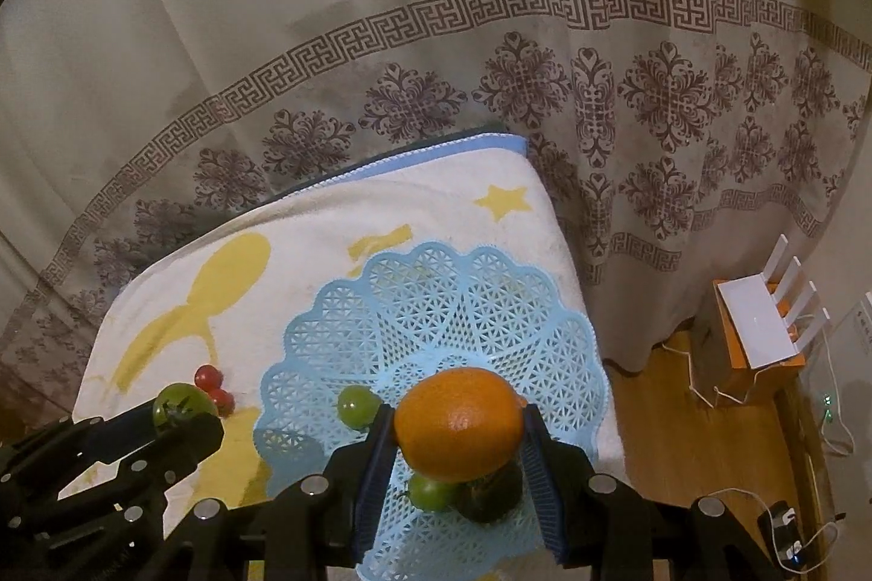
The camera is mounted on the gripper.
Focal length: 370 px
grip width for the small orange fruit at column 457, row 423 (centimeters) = 3.8
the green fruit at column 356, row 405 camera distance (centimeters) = 23.4
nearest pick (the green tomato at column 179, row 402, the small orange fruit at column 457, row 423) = small orange fruit
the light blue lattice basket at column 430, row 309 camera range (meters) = 0.273
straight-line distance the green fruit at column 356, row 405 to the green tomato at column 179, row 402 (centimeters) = 12.3
